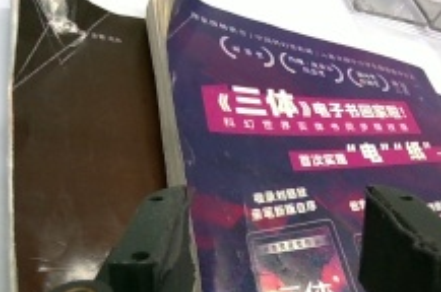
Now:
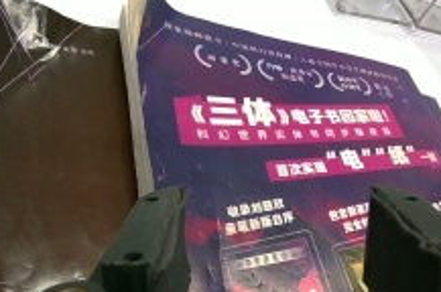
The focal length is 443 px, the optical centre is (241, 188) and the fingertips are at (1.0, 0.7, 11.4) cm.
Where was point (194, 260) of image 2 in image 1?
[222, 244]
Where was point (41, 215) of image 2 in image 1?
[73, 196]
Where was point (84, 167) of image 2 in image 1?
[113, 150]
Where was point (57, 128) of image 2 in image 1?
[88, 112]
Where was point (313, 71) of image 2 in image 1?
[333, 67]
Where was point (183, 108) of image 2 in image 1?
[211, 96]
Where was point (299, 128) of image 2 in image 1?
[321, 121]
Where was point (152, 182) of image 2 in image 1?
[183, 166]
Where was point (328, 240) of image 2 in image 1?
[349, 229]
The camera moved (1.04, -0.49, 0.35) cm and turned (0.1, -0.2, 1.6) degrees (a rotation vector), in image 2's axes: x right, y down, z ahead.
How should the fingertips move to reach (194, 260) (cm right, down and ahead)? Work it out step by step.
Match in image 1: (222, 244)
Lens distortion: small
Corrected for the turn = (222, 244) rotated by (-0.1, 0.2, -1.6) degrees = (225, 245)
Disparity in x = 225 − 194 = 31 px
Pixels from centre = 225 − 241 = -16 px
Depth = (focal length × move right − pixels from centre × move ahead) ÷ disparity = (443 × 1.04 − (-16) × 0.35) ÷ 31 = (460.72 − (-5.6)) ÷ 31 = 466.32 ÷ 31 = 15.0 cm
Right of the camera = (x − centre x) × depth ÷ focal length = (194 − 241) × 15.0 ÷ 443 = -1.6 cm
Down from the camera = (y − centre y) × depth ÷ focal length = (260 − 188) × 15.0 ÷ 443 = 2.4 cm
From the fingertips = (right, down, depth) − fingertips = (-1.6, 2.4, 15.0) − (1.0, 0.7, 11.4) = (-2.6, 1.7, 3.6) cm
Between the fingers? no
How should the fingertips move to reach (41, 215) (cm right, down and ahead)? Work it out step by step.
Match in image 1: (73, 196)
Lens distortion: small
Corrected for the turn = (73, 196) rotated by (-0.1, 0.2, -1.6) degrees = (75, 201)
Disparity in x = 75 − 41 = 34 px
Pixels from centre = 75 − 241 = -166 px
Depth = (focal length × move right − pixels from centre × move ahead) ÷ disparity = (443 × 1.04 − (-166) × 0.35) ÷ 34 = (460.72 − (-58.1)) ÷ 34 = 518.82 ÷ 34 = 15.3 cm
Right of the camera = (x − centre x) × depth ÷ focal length = (41 − 241) × 15.3 ÷ 443 = -6.9 cm
Down from the camera = (y − centre y) × depth ÷ focal length = (215 − 188) × 15.3 ÷ 443 = 0.9 cm
From the fingertips = (right, down, depth) − fingertips = (-6.9, 0.9, 15.3) − (1.0, 0.7, 11.4) = (-7.9, 0.2, 3.9) cm
Between the fingers? no
